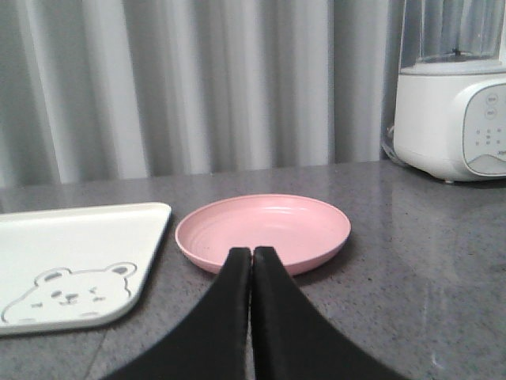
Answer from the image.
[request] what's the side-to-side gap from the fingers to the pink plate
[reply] right by 19 mm
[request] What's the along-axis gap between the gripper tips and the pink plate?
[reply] about 344 mm
